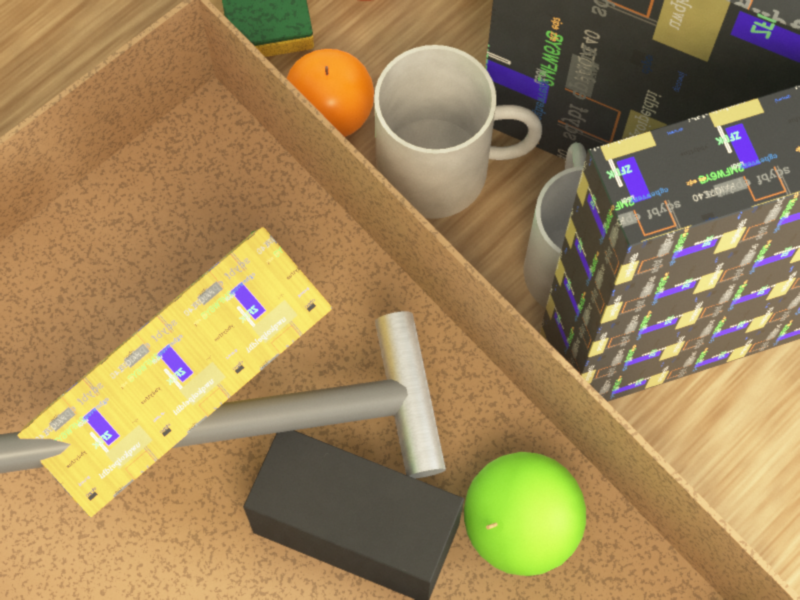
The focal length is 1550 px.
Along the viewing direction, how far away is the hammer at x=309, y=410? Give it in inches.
40.0
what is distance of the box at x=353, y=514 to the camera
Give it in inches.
39.8
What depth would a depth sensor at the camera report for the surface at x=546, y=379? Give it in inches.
41.7
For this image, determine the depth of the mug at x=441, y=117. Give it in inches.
47.2
